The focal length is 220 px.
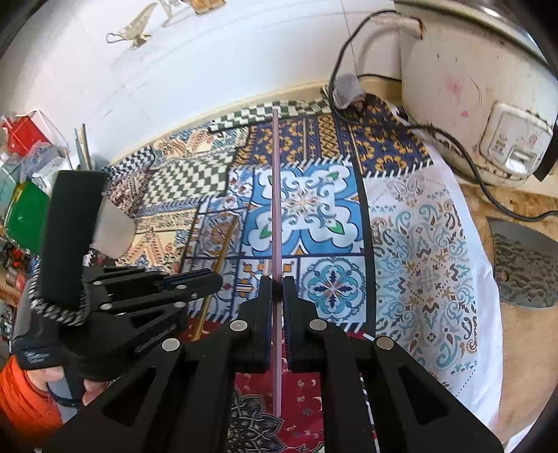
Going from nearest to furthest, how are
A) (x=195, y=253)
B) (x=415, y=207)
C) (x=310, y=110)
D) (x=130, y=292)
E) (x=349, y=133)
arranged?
(x=130, y=292) < (x=415, y=207) < (x=195, y=253) < (x=349, y=133) < (x=310, y=110)

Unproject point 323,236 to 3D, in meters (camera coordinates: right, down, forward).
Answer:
(0.051, 0.006, 0.213)

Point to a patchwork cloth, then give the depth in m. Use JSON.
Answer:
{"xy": [314, 216], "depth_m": 0.229}

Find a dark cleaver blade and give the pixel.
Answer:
[523,265]

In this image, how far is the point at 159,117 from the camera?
38.2cm

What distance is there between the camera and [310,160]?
277mm

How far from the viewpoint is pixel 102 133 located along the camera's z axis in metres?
0.40

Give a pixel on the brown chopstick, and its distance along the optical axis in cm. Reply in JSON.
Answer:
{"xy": [226, 243], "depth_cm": 25.0}

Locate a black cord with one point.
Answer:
[453, 139]

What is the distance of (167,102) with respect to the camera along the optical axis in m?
0.35

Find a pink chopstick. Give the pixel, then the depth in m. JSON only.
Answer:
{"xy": [276, 195], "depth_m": 0.145}

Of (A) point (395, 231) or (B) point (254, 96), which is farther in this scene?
(B) point (254, 96)

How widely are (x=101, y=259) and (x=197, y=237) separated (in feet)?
0.86

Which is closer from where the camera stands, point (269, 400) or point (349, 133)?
point (269, 400)

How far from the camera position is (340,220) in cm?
21.6

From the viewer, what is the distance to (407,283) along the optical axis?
16.4 centimetres

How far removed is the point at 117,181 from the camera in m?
0.48

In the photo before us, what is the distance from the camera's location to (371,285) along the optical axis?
0.18 metres

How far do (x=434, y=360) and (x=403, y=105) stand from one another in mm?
314

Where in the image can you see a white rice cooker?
[470,87]

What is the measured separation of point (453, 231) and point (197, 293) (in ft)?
0.77

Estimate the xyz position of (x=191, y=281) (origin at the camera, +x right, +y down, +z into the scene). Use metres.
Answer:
(-0.065, 0.041, 0.162)

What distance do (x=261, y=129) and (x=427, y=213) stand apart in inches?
11.63
